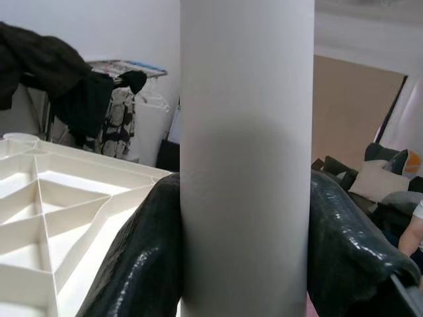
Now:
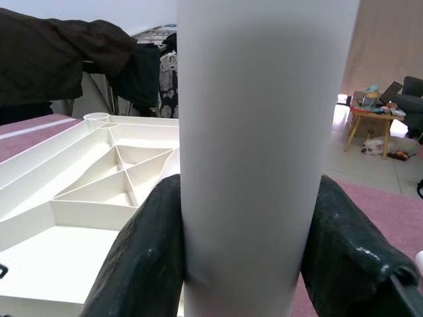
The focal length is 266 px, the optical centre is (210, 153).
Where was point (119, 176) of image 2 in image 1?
[33, 222]
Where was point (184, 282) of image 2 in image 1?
on the gripper
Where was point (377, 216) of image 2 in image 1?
hidden
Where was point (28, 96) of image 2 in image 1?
out of view
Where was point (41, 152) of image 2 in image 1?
out of view
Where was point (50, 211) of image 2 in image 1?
out of view
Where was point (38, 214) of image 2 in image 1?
out of view
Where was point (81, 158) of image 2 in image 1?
out of view
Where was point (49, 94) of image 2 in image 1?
out of view
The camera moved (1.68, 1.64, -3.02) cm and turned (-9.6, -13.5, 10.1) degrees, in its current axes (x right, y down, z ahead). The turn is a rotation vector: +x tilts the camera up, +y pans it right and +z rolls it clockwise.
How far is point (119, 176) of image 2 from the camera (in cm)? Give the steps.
Match in image 1: (33, 222)
Lens distortion: small
With the camera's turn undone = (33, 222) rotated by (9.6, 13.5, -10.1) degrees = (125, 192)
Disparity in y = 192 - 176 = 16 px
Pixels from centre = 192 - 153 = 39 px
Depth = (focal length * move down - pixels from centre * move ahead) / disparity = (266 * 1.64 - 39 * (-3.02)) / 16 = (436.24 - (-117.78)) / 16 = 554.02 / 16 = 34.6 cm
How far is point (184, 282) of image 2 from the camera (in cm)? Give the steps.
Match in image 1: it moves with the camera, so can't triangulate
Depth by eye ~ 7.4 cm
